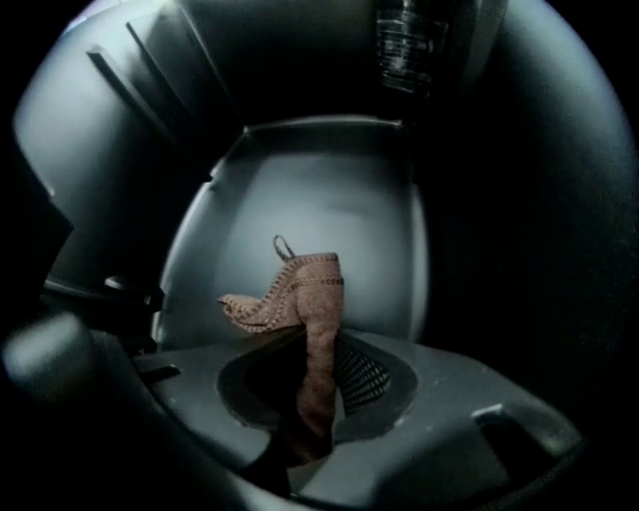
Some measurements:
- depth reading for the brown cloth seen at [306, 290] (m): 0.098
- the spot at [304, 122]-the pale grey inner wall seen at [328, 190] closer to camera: pale grey inner wall seen at [328, 190]
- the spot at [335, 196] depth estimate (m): 0.156
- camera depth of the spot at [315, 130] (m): 0.195
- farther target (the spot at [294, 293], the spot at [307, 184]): spot at [307, 184]
